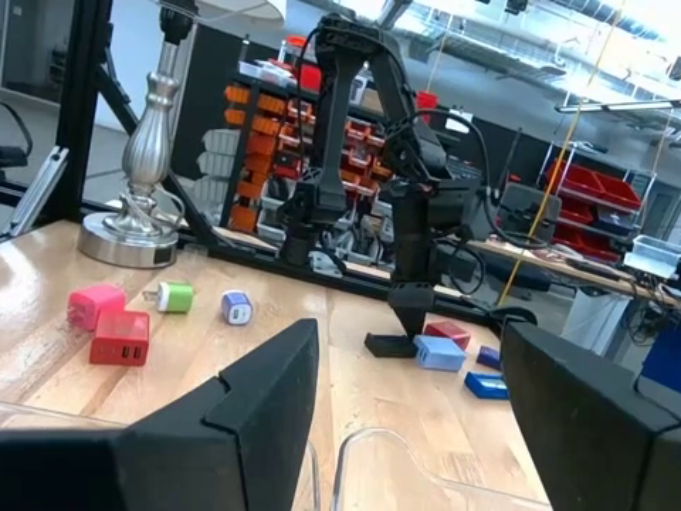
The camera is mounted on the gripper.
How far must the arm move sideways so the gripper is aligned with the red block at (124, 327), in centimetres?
22.0 centimetres to the left

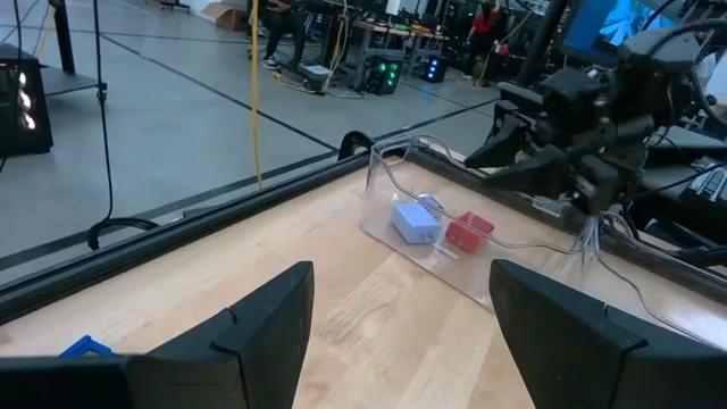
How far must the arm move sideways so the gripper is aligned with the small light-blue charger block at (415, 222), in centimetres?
4.6 centimetres to the right

